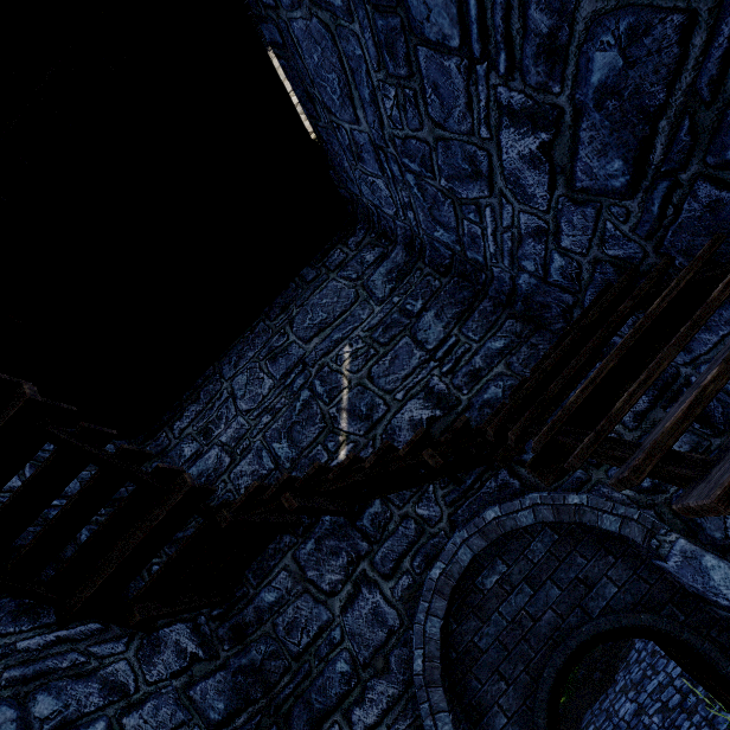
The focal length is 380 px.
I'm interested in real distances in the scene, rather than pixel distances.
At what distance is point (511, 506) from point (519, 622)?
140 cm

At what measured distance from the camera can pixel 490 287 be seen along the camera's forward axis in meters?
5.52

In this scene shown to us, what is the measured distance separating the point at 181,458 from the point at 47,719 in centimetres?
382

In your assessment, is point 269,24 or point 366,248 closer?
point 269,24

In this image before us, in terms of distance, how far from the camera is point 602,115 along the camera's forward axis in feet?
8.34

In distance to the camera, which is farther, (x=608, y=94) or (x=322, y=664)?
(x=322, y=664)

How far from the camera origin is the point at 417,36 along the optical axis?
10.2 feet

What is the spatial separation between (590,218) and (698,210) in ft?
2.65

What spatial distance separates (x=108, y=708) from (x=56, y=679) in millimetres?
519

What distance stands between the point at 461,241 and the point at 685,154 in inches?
116

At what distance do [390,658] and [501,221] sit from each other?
5.15 m

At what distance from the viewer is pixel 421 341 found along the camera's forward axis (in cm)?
583

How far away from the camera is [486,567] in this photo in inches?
191

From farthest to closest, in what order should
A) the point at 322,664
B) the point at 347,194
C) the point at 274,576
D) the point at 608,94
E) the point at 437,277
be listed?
the point at 347,194
the point at 437,277
the point at 274,576
the point at 322,664
the point at 608,94

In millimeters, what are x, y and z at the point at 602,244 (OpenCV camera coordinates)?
(2133, -1080, 3429)

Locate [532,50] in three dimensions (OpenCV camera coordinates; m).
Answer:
(1.11, -2.09, 2.53)

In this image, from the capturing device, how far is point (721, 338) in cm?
330

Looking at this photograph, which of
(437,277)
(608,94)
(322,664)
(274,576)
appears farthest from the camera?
(437,277)

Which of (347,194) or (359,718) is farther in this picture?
(347,194)

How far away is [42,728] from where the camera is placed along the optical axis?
2.90 metres

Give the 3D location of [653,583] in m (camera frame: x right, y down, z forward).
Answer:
(3.22, 2.45, 4.27)

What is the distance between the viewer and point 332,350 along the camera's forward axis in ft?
20.8

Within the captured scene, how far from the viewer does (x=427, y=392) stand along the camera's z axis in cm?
549
